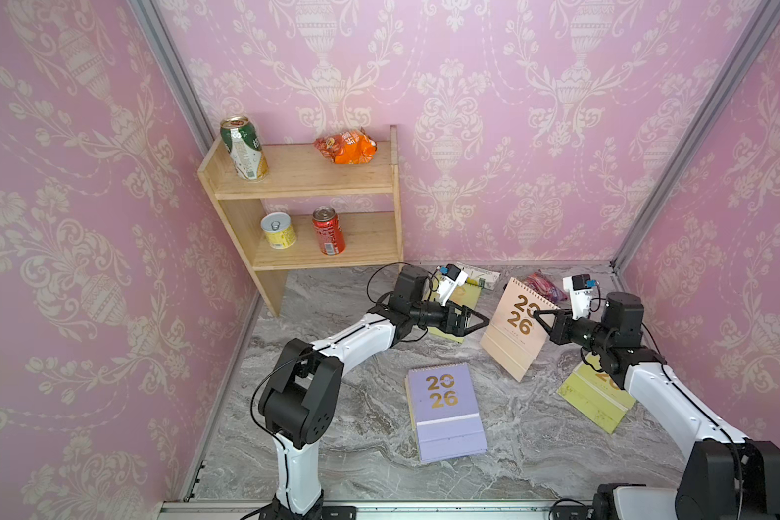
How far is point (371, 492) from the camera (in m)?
0.802
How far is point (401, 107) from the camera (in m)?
0.871
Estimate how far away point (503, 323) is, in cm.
90.9
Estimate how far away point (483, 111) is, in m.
0.877
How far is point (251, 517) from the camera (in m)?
0.724
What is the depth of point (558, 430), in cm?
88.1
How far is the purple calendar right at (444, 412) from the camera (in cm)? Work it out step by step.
Physical size ≈ 16.4 cm
Opposite edges: (409, 417), (478, 406)
Size in pixels = √((478 - 409)² + (417 - 406)²) = 70 px
Focal length ≈ 370 px
Distance from the camera = focal length × physical size / size in pixels = 370 × 16.4 / 70 = 86.7 cm
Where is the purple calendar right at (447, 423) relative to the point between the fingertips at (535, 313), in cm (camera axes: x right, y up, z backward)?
-20.1, -25.5, -0.8
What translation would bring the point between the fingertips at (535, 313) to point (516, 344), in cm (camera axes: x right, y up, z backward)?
-3.3, -7.7, -4.1
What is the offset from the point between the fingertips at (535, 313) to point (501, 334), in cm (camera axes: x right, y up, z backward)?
-6.4, -5.5, -7.1
